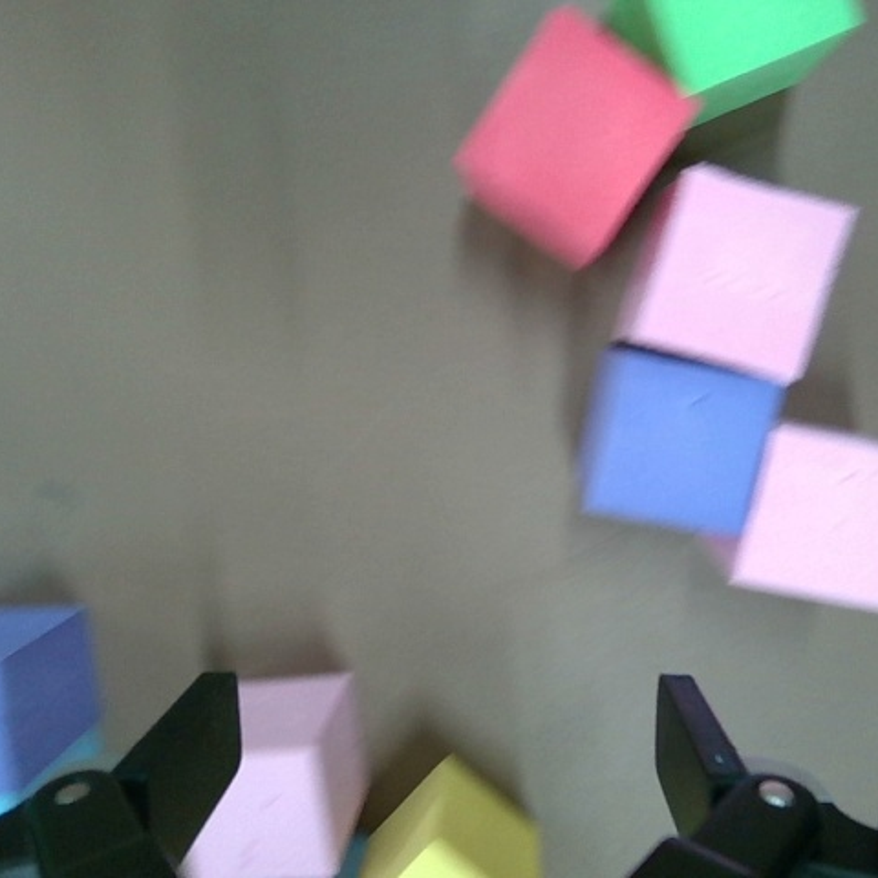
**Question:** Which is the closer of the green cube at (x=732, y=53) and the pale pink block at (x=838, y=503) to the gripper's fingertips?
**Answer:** the pale pink block

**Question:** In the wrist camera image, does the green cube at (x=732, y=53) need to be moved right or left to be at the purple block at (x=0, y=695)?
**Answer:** left

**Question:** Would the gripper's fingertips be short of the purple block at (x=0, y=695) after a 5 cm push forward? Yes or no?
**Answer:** yes

